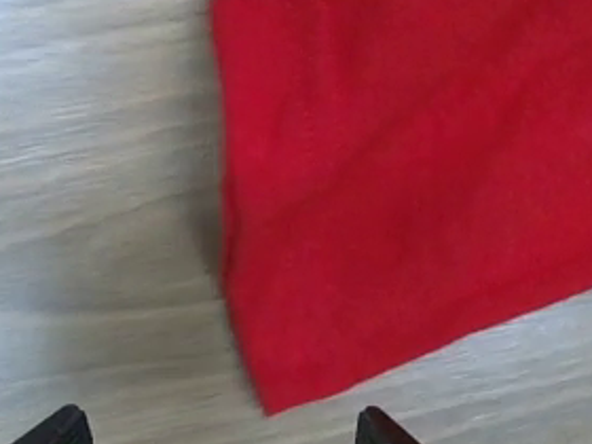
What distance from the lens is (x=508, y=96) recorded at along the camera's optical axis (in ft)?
0.58

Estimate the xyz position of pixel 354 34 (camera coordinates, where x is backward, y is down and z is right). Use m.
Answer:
(-0.164, -0.035, 0.011)

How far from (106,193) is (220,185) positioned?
0.081 ft

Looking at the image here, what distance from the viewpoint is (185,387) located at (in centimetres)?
19.0

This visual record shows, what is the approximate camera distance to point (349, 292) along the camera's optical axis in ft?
0.61

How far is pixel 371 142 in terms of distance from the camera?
0.571ft

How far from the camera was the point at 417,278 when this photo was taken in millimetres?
188

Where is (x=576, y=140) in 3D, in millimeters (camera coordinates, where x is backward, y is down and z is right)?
(-181, -17, 59)

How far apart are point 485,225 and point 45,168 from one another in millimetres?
96

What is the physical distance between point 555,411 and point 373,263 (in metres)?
0.06

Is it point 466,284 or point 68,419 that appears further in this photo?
point 466,284

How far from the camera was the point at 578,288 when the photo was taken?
0.641 feet

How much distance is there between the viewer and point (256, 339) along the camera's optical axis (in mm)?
186

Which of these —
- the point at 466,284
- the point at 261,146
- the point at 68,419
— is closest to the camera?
the point at 68,419

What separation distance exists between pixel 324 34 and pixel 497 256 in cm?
6.5

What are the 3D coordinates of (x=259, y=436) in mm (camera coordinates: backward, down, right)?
(-195, 52, -9)

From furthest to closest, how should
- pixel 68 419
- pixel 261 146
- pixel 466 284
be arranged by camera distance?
pixel 466 284
pixel 261 146
pixel 68 419

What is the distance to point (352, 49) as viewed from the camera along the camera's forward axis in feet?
0.54

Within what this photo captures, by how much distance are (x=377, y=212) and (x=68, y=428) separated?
0.08 meters

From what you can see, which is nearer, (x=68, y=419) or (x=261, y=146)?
(x=68, y=419)

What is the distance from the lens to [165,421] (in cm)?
19.0

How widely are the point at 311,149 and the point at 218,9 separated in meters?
0.03
